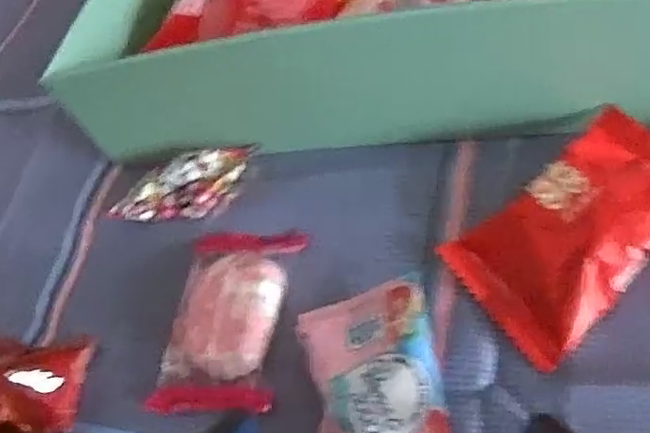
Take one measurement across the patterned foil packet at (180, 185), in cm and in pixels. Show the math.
Actual span ≈ 2.3 cm
Edge pixels: (178, 157), (183, 218)
Apparent span = √((183 − 178)² + (218 − 157)²) = 61 px
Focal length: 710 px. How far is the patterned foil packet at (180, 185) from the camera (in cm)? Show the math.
Distance = focal length × actual span ÷ apparent span = 710 × 2.3 ÷ 61 = 26.8 cm
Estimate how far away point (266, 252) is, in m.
0.23
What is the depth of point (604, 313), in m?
0.19
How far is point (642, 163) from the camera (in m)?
0.19
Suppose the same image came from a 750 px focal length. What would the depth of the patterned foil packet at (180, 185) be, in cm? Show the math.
Distance = focal length × actual span ÷ apparent span = 750 × 2.3 ÷ 61 = 28.3 cm
